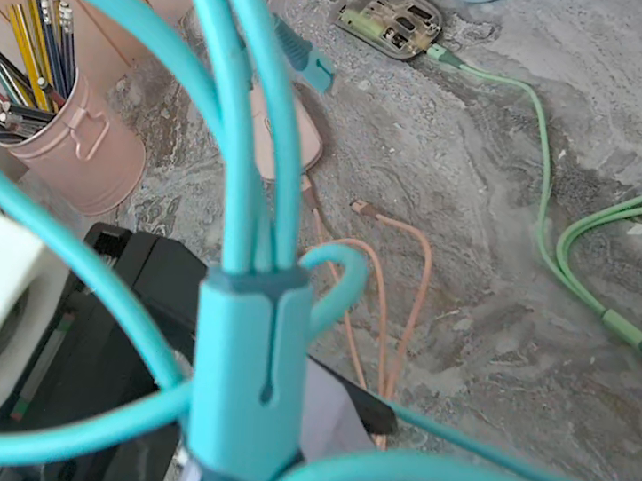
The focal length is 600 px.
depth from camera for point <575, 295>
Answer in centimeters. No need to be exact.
Looking through the camera, point <575, 295> is about 39 centimeters away.
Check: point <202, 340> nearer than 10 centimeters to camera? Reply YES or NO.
YES.
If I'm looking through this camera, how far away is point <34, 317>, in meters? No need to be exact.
From the lens, point <34, 317> is about 0.11 meters away.
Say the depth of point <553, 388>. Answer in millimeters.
Along the camera's viewing axis, point <553, 388> is 371 millimeters out.
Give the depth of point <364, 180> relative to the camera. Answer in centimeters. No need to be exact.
Point <364, 180> is at a depth of 47 centimeters.
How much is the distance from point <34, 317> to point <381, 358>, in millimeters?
The 3D distance between point <34, 317> and point <381, 358> comes to 310 millimeters.
